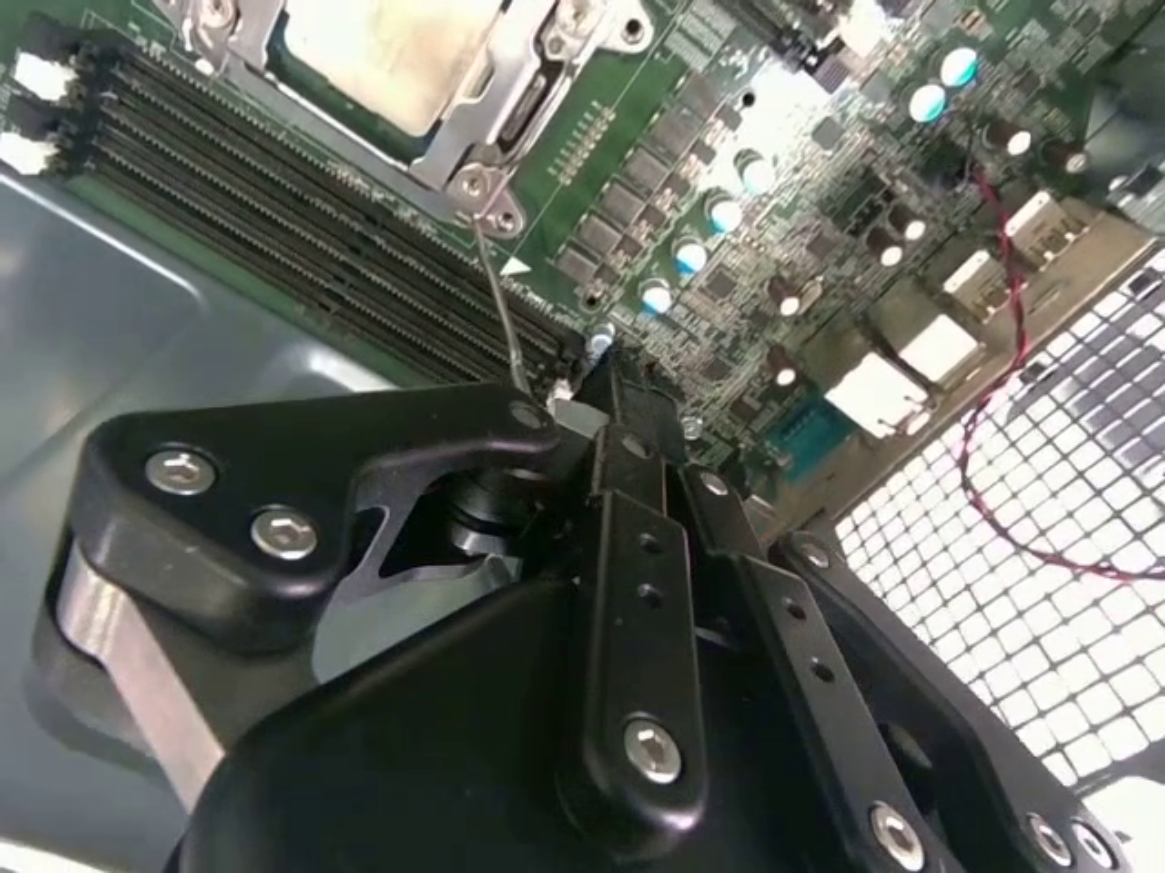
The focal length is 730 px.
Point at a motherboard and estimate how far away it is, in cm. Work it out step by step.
Position in the image: (761, 195)
Endpoints: (179, 252), (1142, 252)
Size in pixels = 1142 - 179 = 963 px
Actual size ≈ 24.0 cm
Distance from the camera = focal length * actual size / size in pixels = 730 * 24.0 / 963 = 18.2 cm
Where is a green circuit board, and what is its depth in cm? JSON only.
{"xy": [658, 126], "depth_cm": 17.4}
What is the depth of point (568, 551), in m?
0.098
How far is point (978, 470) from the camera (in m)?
0.166
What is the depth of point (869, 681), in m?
0.099
